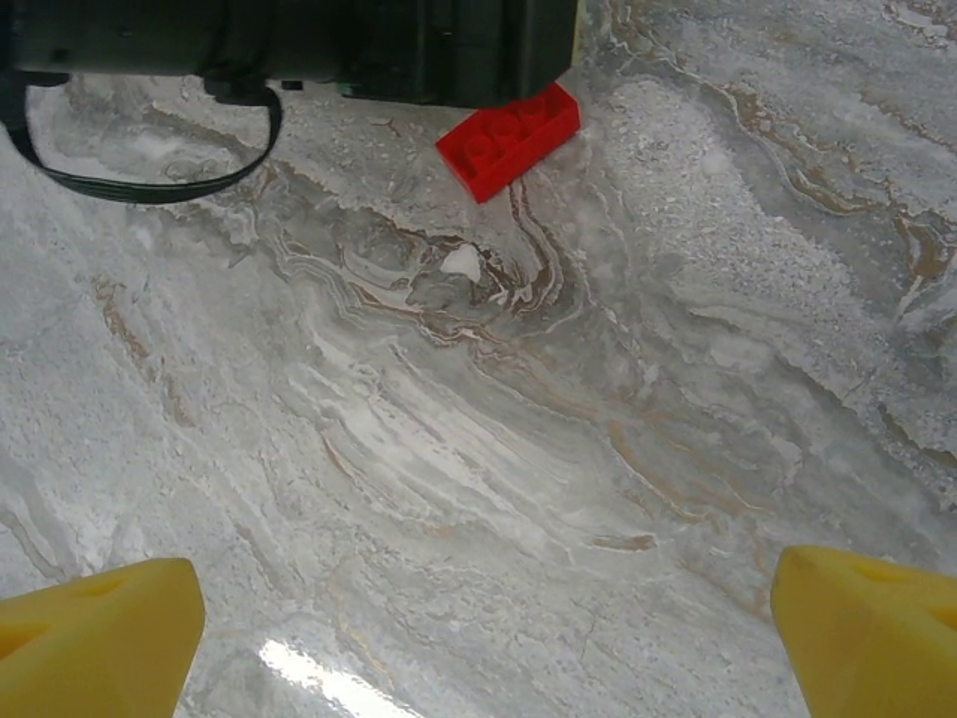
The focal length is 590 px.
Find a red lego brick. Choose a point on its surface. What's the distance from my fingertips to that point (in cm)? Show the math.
Where the fingertips would meet: at (487, 580), depth ≈ 9.3 cm
Red lego brick: at (500, 142), depth ≈ 28.3 cm
Ahead = object depth − fingertip depth = 28.3 − 9.3 = 19.0 cm
Right of the fingertips ≈ 0.8 cm
Down from the fingertips ≈ -14.1 cm
Straight-line distance = √(ahead² + right² + down²) = √(19.0² + 0.8² + (-14.1)²) = 23.7 cm
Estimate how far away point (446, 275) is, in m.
0.289
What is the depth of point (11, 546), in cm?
30.8
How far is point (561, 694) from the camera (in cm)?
22.7
